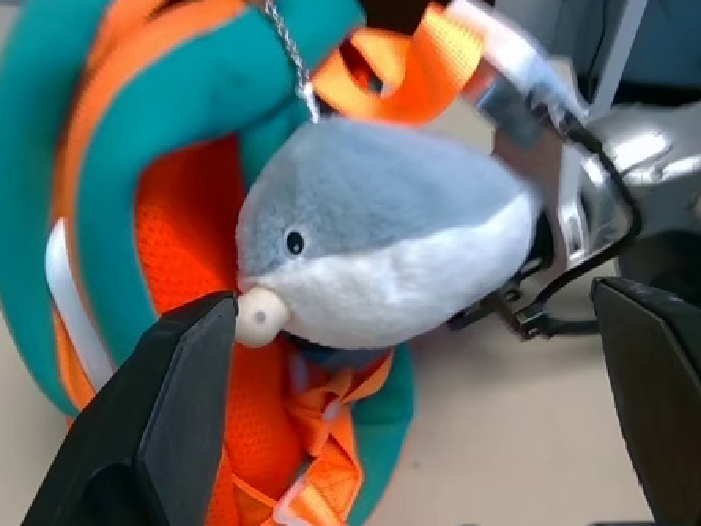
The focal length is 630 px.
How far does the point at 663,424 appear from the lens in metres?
0.093

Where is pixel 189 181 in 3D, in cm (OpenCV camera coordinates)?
(-4.9, -2.5, 19.5)

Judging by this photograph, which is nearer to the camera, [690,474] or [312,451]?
[690,474]

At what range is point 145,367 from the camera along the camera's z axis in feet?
0.314

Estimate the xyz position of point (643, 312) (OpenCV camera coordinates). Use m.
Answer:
(0.049, 0.008, 0.103)

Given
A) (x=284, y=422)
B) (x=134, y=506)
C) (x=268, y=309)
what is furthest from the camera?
(x=284, y=422)

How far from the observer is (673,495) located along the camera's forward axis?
3.48 inches

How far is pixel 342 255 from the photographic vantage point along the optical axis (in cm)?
16.3

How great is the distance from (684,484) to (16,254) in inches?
7.39

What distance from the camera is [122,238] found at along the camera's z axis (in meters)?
0.173

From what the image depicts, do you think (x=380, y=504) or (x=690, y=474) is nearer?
(x=690, y=474)

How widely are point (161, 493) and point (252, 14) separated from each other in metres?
0.146

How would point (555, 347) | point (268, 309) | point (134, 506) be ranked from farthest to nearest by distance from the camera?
point (555, 347) > point (268, 309) > point (134, 506)

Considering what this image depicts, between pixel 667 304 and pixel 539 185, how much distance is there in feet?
0.545

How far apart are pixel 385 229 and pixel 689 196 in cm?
19.3

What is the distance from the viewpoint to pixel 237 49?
0.589 feet

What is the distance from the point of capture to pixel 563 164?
0.797 ft

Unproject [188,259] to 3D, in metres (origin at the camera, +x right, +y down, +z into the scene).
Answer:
(-0.050, -0.001, 0.194)

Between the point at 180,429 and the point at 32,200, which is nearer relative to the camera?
the point at 180,429

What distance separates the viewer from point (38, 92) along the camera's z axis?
0.180 metres

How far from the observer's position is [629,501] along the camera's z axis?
1.061 ft

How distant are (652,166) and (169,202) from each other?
0.210 meters

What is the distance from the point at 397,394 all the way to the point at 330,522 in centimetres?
6.5
